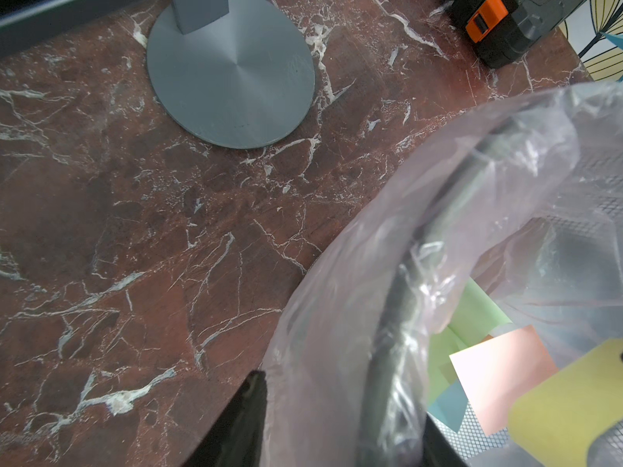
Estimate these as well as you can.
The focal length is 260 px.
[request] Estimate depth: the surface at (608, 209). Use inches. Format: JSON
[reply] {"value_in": 5.5}
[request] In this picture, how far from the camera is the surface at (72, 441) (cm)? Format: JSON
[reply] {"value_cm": 26.5}
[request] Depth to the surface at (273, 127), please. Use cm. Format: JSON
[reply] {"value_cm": 33.2}
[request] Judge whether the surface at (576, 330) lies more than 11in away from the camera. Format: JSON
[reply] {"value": false}
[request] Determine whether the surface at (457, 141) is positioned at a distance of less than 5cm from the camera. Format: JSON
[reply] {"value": false}
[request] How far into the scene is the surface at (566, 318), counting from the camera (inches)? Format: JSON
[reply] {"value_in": 7.0}
